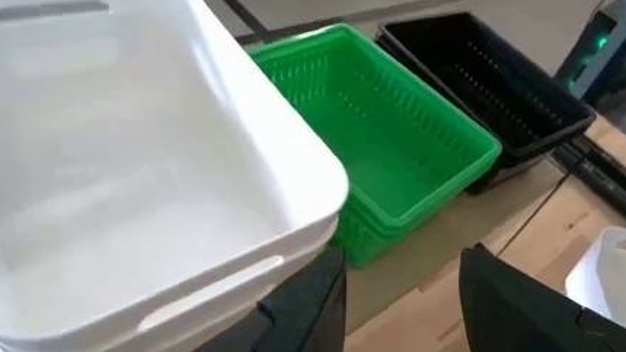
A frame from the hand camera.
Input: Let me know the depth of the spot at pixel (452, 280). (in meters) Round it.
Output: It's 0.49m away.
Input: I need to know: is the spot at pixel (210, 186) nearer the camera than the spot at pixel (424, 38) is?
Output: yes
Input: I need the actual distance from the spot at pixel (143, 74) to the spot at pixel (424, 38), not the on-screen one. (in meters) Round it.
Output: Estimated: 0.24m.
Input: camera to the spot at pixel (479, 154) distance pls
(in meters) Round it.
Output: The depth is 0.32m.
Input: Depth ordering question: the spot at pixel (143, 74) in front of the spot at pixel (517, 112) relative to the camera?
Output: yes
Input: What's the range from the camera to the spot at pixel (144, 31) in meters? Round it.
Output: It's about 0.30m away.
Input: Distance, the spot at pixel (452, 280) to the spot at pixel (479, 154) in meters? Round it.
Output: The distance is about 0.22m.
